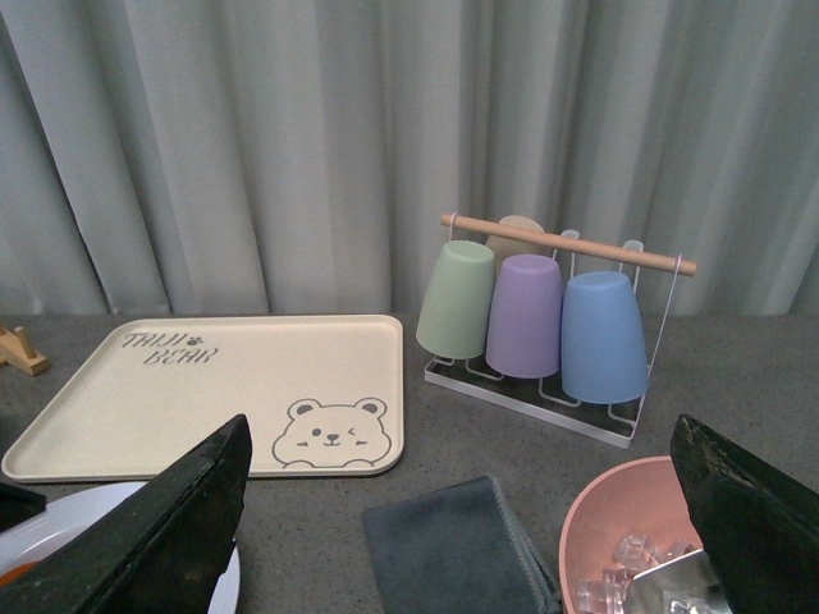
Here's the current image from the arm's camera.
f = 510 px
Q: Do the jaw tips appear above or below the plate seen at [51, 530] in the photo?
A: Above.
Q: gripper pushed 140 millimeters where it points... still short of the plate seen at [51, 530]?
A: Yes.
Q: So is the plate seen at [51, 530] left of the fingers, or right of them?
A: Left.
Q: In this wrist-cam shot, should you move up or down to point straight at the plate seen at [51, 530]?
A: Down.
